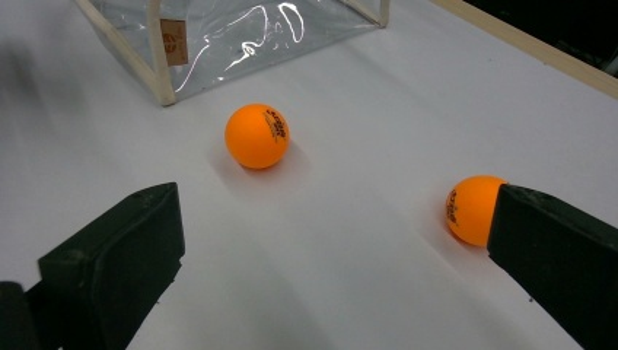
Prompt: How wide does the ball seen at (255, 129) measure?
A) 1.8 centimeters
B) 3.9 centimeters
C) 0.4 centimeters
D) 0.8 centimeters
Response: B

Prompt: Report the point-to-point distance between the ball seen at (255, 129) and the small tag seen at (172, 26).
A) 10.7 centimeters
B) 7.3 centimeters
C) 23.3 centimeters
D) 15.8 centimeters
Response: A

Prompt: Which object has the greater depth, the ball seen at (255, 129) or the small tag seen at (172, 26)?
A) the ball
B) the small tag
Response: B

